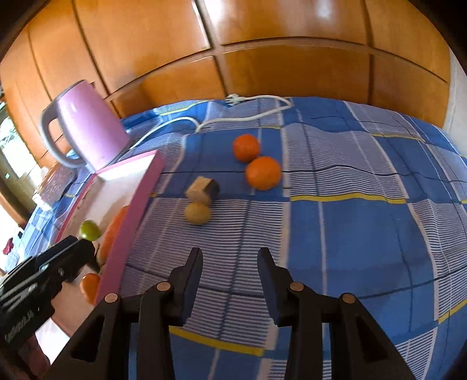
**How wide does the hand have to open to take the yellowish round fruit at (x=198, y=213)?**
28 millimeters

**how far apart the pink-rimmed tray at (x=137, y=205) and the tan chunk at (x=201, y=188)
(A) 47 millimeters
(B) 92 millimeters
(C) 24 millimeters
(D) 177 millimeters**
B

**How far away from the viewer does the yellowish round fruit at (x=198, y=213) sit?
(A) 315 millimeters
(B) 186 millimeters**
B

**So how far away from us is the pink-rimmed tray at (x=137, y=205) in this picture?
(A) 123 millimeters
(B) 210 millimeters
(C) 72 millimeters**
B

**Estimate how far from the lens the tan chunk at (x=201, y=188) is.
(A) 864 millimeters
(B) 193 millimeters
(C) 1827 millimeters
(D) 409 millimeters**
B

